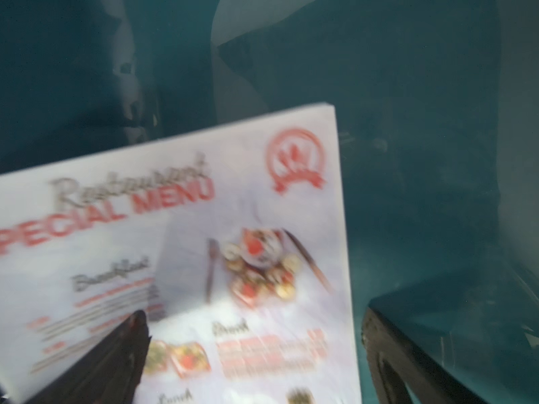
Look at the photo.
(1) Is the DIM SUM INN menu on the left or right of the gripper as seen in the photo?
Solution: Left
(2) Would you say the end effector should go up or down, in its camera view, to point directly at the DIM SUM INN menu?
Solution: Up
